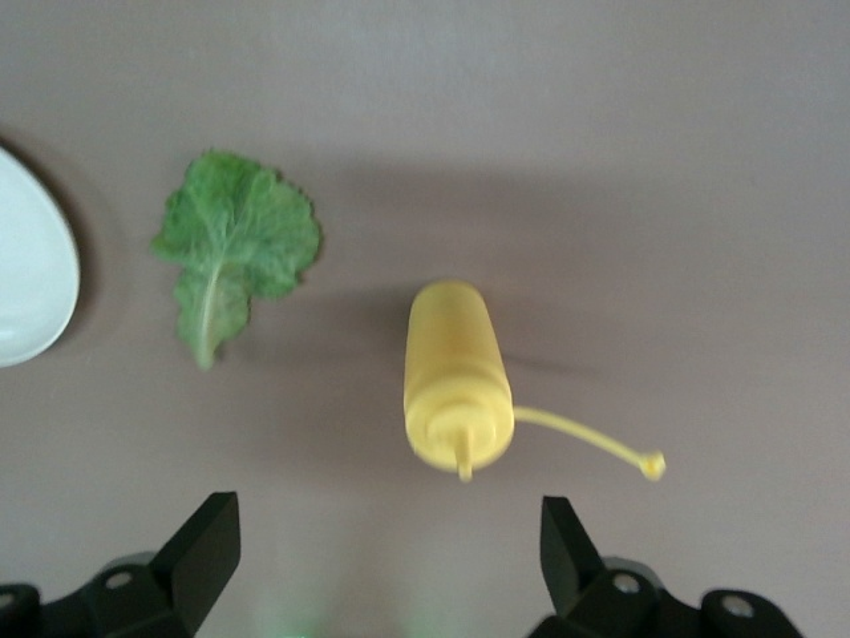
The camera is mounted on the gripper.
Query: Left or right: which way does the yellow squeeze bottle at pixel column 461, row 412 travel to reach the plate at pixel column 40, row 265 in this shot?
Result: Left
Query: Which vertical image direction should the gripper follow to keep its distance from the leaf at pixel column 241, row 229?
Result: Down
Query: The yellow squeeze bottle at pixel column 461, row 412 won't move. To reach it, does the plate at pixel column 40, row 265 go up or down in the image?
Result: Down
Query: Answer right or left: where is the yellow squeeze bottle at pixel column 461, row 412 relative to the leaf at pixel column 241, row 229 in the photo?
Result: Right
